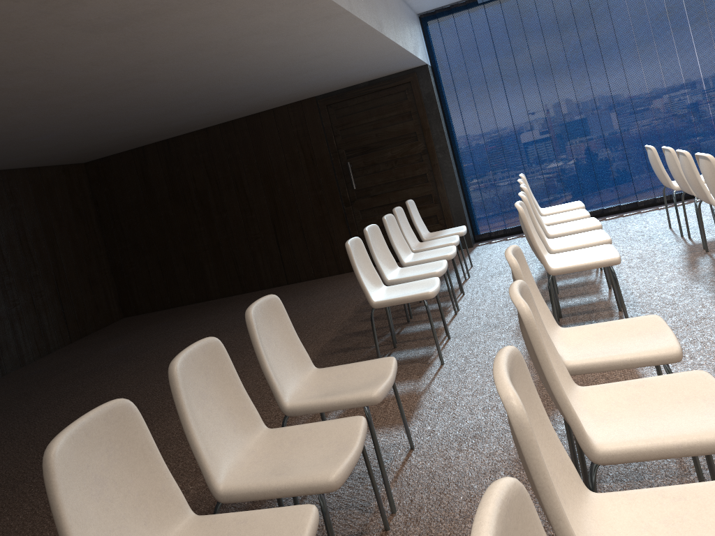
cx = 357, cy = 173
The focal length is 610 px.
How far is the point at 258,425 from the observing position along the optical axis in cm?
236

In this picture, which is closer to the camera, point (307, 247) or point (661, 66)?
point (661, 66)

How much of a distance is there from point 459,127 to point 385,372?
574 centimetres

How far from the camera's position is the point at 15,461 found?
13.7 feet

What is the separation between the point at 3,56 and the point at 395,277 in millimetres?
3077

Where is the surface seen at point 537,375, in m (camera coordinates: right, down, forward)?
(1.01, 1.13, 3.43)

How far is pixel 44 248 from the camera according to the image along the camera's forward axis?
8.25 metres

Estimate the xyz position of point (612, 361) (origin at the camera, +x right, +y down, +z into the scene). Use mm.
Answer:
(935, 688, 2242)

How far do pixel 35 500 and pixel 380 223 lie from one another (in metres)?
5.41

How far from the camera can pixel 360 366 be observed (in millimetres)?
2868

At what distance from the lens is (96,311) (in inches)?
350

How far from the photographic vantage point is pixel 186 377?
2.13 metres

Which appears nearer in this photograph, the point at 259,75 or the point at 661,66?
the point at 259,75

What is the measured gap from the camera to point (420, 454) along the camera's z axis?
2870 mm

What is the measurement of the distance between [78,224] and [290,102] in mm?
3637

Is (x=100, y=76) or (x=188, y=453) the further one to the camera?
(x=100, y=76)

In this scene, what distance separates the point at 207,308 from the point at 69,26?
5.85 metres

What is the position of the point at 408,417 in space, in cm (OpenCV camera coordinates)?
(28, 132, 331)

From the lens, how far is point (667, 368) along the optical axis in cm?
218

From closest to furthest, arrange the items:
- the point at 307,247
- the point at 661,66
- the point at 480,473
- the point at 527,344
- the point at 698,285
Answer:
the point at 527,344
the point at 480,473
the point at 698,285
the point at 661,66
the point at 307,247

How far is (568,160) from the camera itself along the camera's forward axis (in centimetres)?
781

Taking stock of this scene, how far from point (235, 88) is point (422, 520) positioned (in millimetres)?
4731

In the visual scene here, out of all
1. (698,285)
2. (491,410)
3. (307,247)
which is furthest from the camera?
(307,247)
